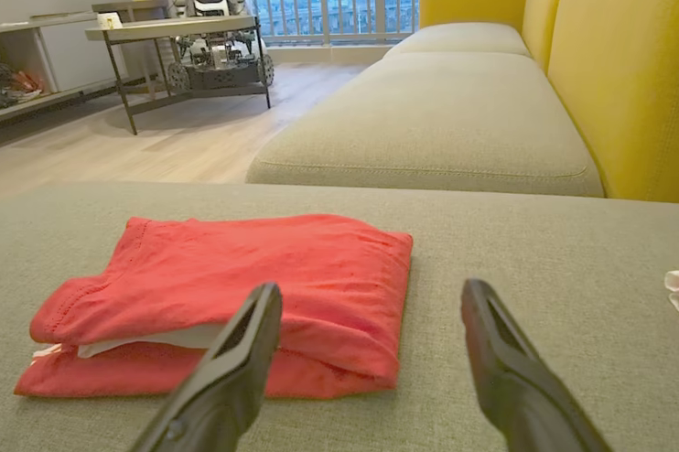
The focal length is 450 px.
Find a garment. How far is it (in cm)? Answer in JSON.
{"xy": [177, 280], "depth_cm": 25.9}
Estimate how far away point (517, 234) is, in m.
0.371
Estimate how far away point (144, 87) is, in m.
2.973
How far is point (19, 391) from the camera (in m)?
0.250
